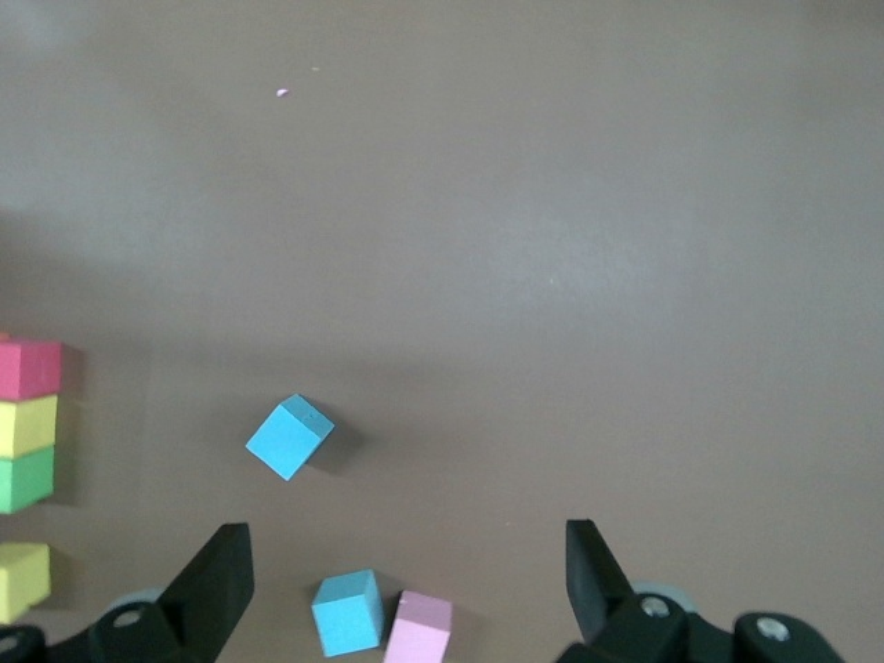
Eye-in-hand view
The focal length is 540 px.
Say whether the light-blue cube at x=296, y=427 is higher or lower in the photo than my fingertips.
Higher.
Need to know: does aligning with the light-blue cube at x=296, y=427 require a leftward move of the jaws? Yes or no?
Yes.
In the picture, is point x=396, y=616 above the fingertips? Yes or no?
No.
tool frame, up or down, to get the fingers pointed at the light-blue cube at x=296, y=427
Down.
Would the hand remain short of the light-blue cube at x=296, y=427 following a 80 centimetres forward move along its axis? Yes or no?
No.
